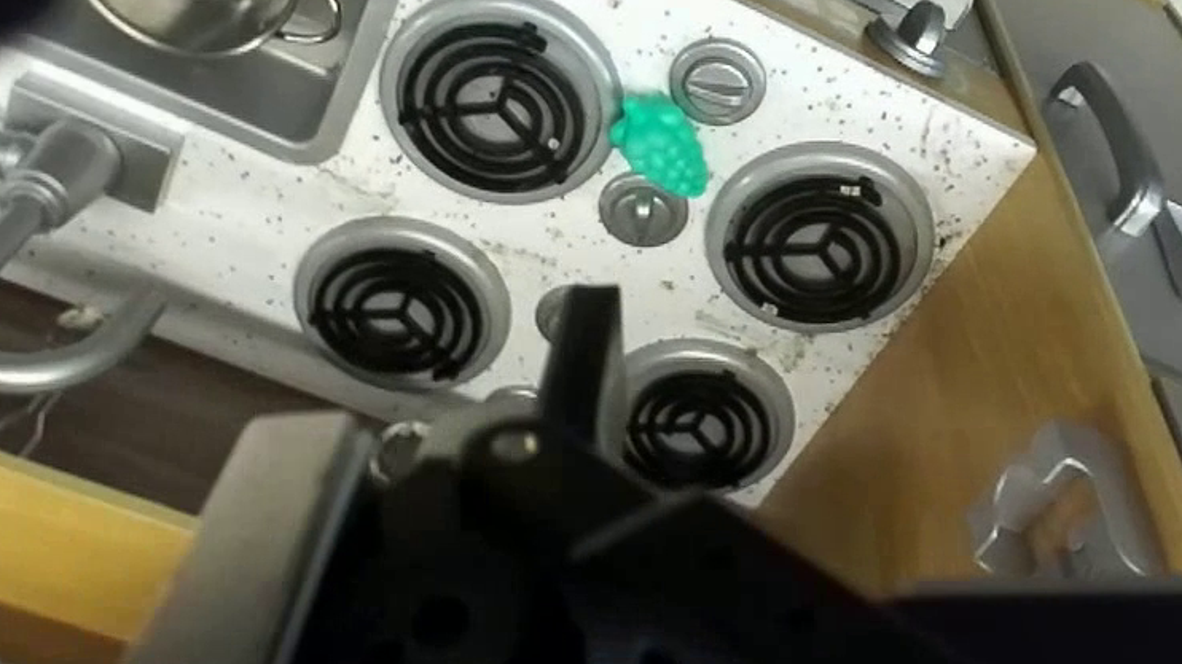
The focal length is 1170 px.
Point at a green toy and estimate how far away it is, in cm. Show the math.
Pixel: (661, 145)
Edges: (621, 104), (706, 189)
Apparent size = sqrt((706 - 621)**2 + (189 - 104)**2) = 120 px
True size ~ 6.9 cm
Depth = focal length * true size / apparent size = 1170 * 6.9 / 120 = 67.3 cm
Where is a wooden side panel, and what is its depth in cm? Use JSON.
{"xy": [978, 344], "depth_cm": 64.0}
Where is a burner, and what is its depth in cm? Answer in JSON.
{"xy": [497, 113], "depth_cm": 65.4}
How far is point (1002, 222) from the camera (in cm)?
66.6
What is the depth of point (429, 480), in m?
0.111
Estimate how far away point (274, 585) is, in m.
0.089
